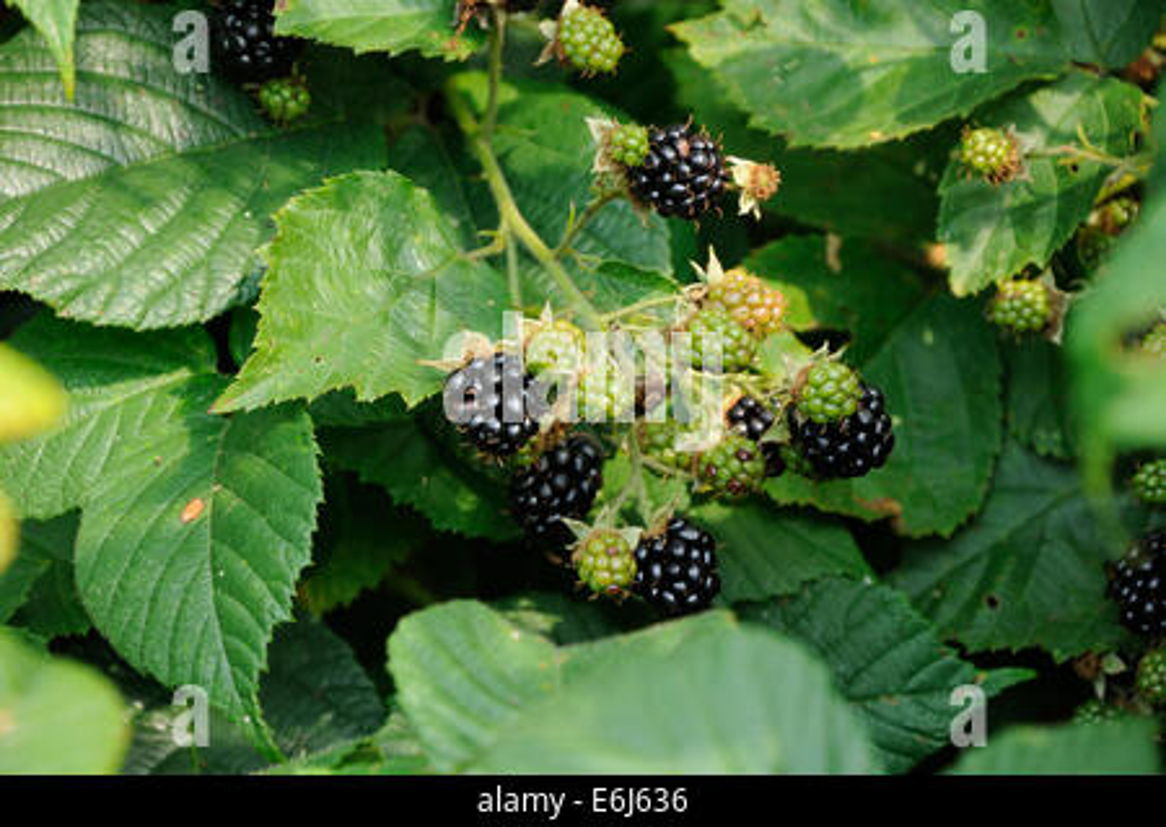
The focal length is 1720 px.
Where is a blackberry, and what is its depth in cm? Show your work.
Location: (558, 491)
Opposite edges: (527, 535), (589, 439)
Apparent size = √((589 − 527)² + (535 − 439)²) = 114 px
Physical size ≈ 2.1 cm
Distance from the camera = focal length × physical size ÷ apparent size = 1720 × 2.1 ÷ 114 = 31.7 cm
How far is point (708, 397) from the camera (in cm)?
31.6
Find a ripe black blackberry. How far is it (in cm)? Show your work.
Location: (845, 439)
Opposite edges: (799, 452), (890, 426)
Apparent size = √((890 − 799)² + (452 − 426)²) = 95 px
Physical size ≈ 1.8 cm
Distance from the camera = focal length × physical size ÷ apparent size = 1720 × 1.8 ÷ 95 = 32.6 cm
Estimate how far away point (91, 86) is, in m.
0.349
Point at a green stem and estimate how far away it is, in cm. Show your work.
Location: (514, 211)
Opposite edges: (446, 86), (594, 327)
Apparent size = √((594 − 446)² + (327 − 86)²) = 283 px
Physical size ≈ 5.8 cm
Distance from the camera = focal length × physical size ÷ apparent size = 1720 × 5.8 ÷ 283 = 35.3 cm
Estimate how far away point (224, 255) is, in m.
0.343
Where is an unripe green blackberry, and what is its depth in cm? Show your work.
Location: (750, 302)
Opposite edges: (716, 283), (781, 325)
Apparent size = √((781 − 716)² + (325 − 283)²) = 77 px
Physical size ≈ 1.4 cm
Distance from the camera = focal length × physical size ÷ apparent size = 1720 × 1.4 ÷ 77 = 31.3 cm
